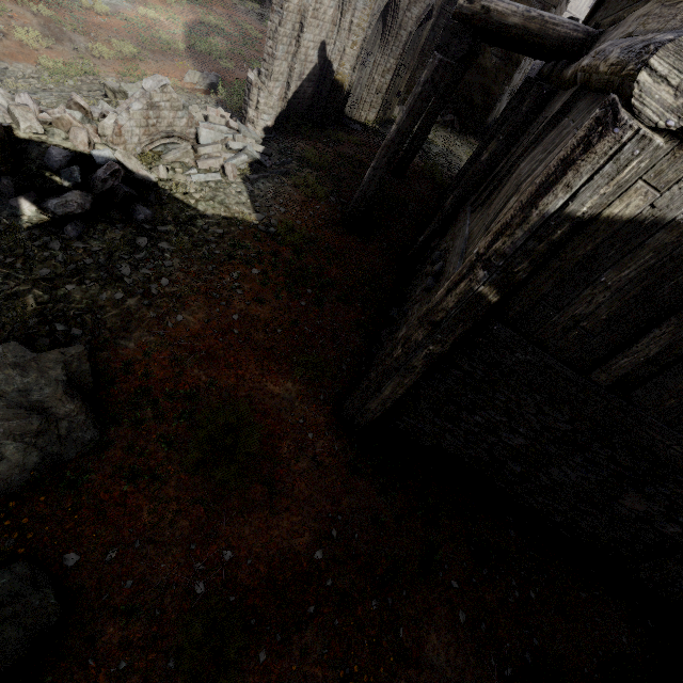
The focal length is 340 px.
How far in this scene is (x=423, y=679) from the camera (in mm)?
3889

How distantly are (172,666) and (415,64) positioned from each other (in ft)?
73.2

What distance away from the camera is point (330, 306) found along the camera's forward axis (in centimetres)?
704

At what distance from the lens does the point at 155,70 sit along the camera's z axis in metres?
12.7

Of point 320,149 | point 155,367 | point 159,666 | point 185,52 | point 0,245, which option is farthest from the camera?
point 185,52

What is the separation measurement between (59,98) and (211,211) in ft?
17.1

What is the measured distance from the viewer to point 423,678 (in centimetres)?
389

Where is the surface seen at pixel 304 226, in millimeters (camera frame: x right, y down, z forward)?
(-861, -2682, 7984)

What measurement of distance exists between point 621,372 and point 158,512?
5473 millimetres

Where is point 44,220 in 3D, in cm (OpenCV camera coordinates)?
(-511, -208, 588)

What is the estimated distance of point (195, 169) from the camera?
7.94 m

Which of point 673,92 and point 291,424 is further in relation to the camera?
point 291,424

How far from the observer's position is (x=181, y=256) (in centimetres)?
638

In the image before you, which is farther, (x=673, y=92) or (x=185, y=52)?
(x=185, y=52)

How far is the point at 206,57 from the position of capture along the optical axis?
14562 millimetres

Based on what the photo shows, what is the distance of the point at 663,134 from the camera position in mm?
2713

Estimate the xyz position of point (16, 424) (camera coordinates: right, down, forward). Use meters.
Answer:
(-3.53, 0.90, 3.71)

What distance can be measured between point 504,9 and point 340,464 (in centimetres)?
795

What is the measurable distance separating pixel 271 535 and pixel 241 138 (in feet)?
30.6

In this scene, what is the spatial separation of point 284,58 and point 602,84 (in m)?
9.29

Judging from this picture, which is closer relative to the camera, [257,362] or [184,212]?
[257,362]

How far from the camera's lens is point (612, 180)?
9.02 ft

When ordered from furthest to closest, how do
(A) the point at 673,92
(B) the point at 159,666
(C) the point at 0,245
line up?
(C) the point at 0,245 > (B) the point at 159,666 > (A) the point at 673,92
